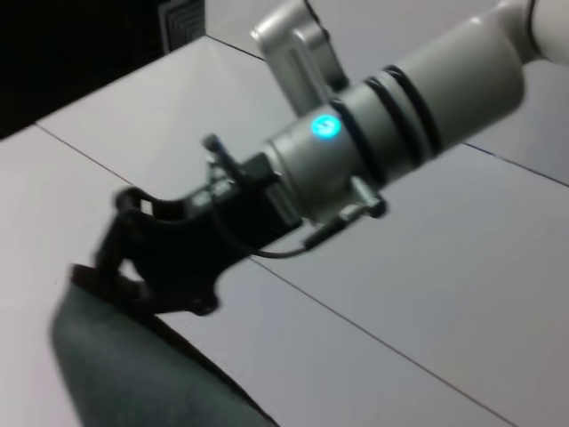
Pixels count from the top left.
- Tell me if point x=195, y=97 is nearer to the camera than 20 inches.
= no
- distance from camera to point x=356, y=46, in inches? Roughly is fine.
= 33
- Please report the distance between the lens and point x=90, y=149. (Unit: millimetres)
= 788
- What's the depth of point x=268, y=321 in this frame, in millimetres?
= 598
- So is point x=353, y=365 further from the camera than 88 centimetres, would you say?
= no
